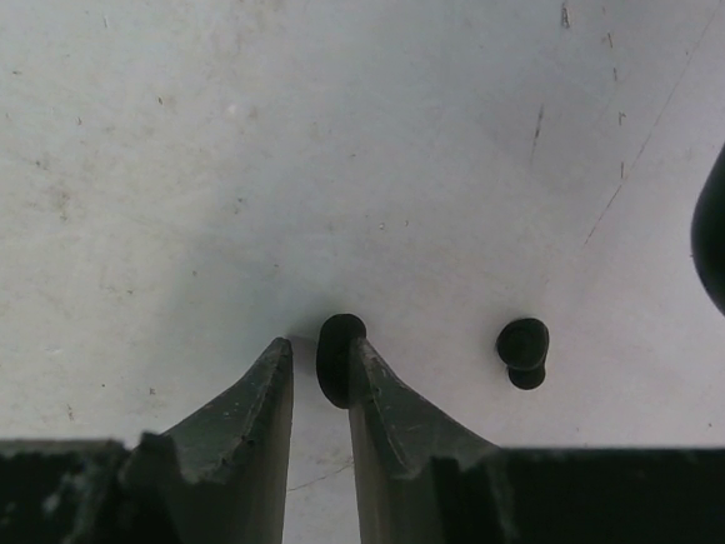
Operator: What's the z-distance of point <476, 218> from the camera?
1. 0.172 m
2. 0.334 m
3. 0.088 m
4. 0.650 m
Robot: 1. 0.172 m
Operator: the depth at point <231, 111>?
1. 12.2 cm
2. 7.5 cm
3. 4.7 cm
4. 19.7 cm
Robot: 1. 12.2 cm
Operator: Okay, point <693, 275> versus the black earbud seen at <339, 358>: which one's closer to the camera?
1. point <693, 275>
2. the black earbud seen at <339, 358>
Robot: 2. the black earbud seen at <339, 358>
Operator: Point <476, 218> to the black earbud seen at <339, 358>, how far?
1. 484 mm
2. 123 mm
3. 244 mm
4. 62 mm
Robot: 4. 62 mm
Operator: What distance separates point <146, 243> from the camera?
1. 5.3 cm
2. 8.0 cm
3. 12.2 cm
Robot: 3. 12.2 cm
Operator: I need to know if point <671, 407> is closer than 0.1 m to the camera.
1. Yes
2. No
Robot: 2. No
